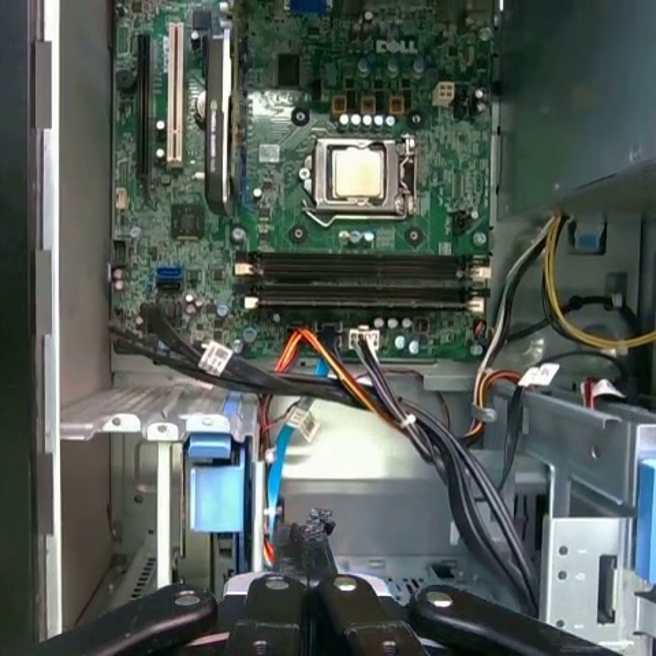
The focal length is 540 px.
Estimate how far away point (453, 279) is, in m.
0.350
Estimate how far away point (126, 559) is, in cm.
36.4
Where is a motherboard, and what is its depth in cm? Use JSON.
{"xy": [302, 142], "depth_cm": 35.0}
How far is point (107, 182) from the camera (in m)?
0.343
